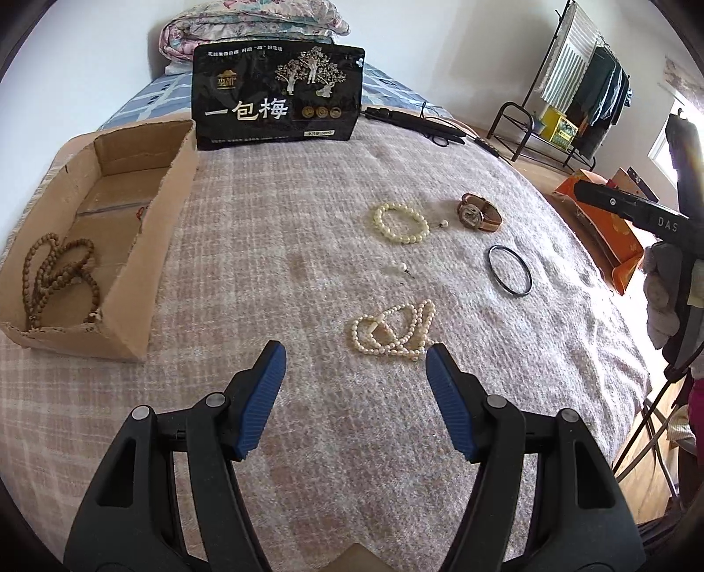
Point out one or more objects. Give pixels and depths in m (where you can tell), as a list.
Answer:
- black snack bag [277, 95]: 0.290 m
- brown-strap watch [478, 214]: 0.292 m
- cardboard box [132, 282]: 0.123 m
- brown bead necklace [62, 273]
- dark bangle [509, 271]
- clothes rack [572, 88]

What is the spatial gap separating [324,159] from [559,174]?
102.53 inches

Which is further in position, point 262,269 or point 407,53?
point 407,53

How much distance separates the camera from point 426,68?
1352 millimetres

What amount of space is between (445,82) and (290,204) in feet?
6.254

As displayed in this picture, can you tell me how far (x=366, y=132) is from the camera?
1.346 ft

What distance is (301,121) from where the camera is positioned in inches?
12.77

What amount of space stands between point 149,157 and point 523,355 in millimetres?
466

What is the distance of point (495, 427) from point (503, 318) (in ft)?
0.653

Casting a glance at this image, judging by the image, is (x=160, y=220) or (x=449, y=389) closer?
(x=449, y=389)

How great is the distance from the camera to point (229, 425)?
0.064 metres

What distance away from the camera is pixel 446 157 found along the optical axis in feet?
1.386

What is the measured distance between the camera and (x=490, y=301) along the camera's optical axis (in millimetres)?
240

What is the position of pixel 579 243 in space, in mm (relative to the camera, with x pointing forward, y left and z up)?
(367, -413, 62)

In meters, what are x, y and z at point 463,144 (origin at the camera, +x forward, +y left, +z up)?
(0.492, -0.233, 0.281)

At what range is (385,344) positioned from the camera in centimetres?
19.1

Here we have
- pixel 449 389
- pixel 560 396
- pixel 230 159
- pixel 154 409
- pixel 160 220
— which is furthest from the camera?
pixel 230 159

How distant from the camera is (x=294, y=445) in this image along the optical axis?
138 mm
